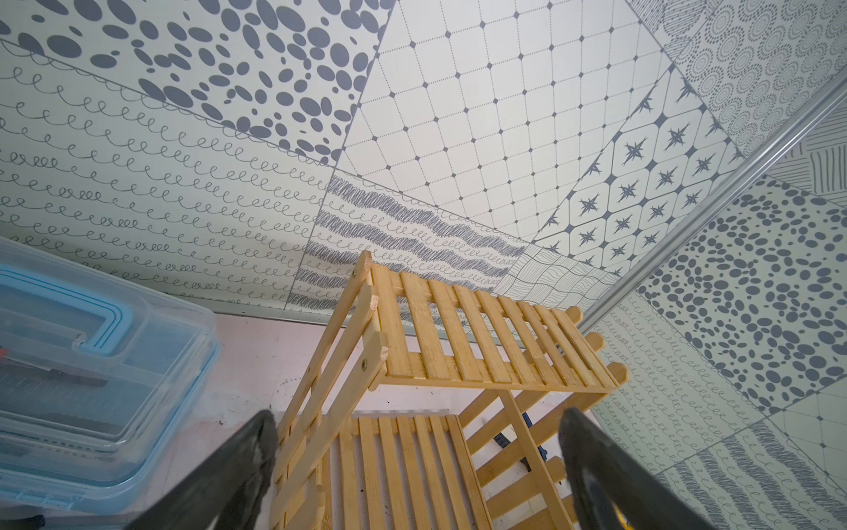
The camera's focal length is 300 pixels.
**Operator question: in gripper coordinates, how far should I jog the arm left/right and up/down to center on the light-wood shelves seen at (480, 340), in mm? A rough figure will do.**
right 54 mm; down 86 mm

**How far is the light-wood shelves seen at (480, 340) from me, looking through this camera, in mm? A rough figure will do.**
256 mm

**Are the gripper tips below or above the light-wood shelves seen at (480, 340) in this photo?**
below

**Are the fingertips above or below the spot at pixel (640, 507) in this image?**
above

